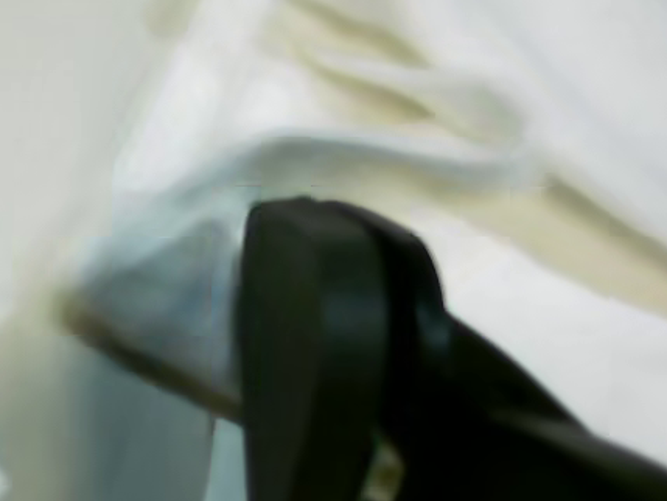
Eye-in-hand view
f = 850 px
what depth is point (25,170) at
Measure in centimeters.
12.0 centimeters
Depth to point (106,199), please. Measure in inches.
4.9 inches
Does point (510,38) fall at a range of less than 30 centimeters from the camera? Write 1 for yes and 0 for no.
1
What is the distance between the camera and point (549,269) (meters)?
0.158 meters
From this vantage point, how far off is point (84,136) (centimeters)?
12.6 centimeters
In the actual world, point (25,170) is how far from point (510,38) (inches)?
3.3 inches
